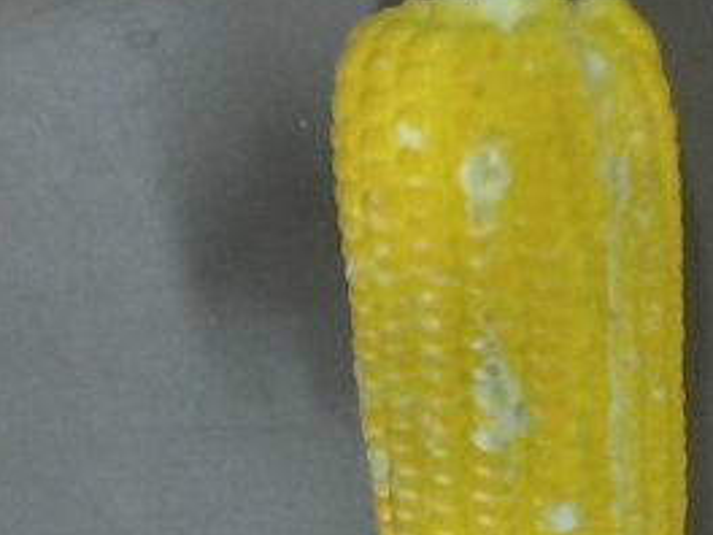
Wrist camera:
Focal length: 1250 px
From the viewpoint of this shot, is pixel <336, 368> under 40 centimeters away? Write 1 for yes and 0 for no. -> 1
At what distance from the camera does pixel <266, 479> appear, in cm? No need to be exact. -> Pixel <266, 479> appears at a camera distance of 20 centimeters.
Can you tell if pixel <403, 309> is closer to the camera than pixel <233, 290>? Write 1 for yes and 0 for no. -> 1
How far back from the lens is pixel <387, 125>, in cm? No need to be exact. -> The depth of pixel <387, 125> is 15 centimeters.
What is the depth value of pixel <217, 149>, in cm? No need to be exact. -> The camera sees pixel <217, 149> at a depth of 18 centimeters.
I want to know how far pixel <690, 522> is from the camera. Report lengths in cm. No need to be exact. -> The distance between the camera and pixel <690, 522> comes out to 20 centimeters.
